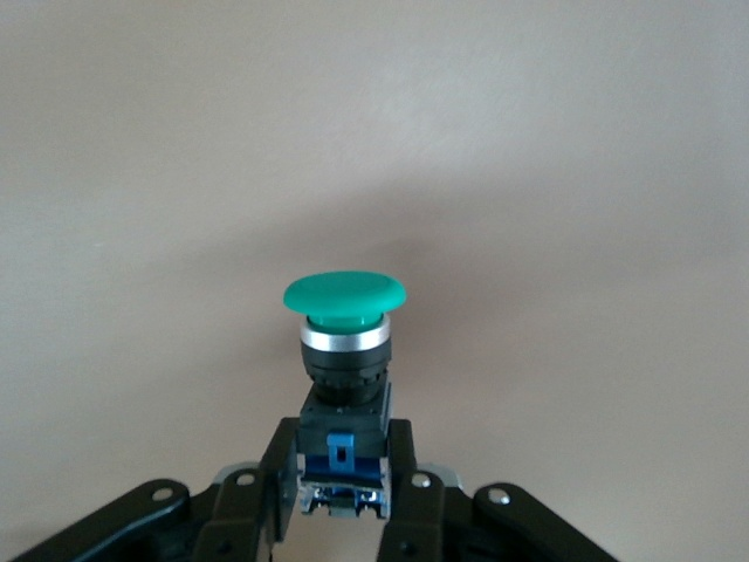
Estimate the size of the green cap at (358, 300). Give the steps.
Actual size ≈ 3.7 cm
Opposite edges: (283, 300), (405, 300)
Size in the image = 405 − 283 = 122 px
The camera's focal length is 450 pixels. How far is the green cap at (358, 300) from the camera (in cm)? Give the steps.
Depth = focal length × actual size ÷ size in the image = 450 × 3.7 ÷ 122 = 13.6 cm
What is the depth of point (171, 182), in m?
0.318
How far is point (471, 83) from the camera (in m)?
0.293
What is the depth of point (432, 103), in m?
0.297
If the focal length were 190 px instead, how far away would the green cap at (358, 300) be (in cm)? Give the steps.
Depth = focal length × actual size ÷ size in the image = 190 × 3.7 ÷ 122 = 5.8 cm
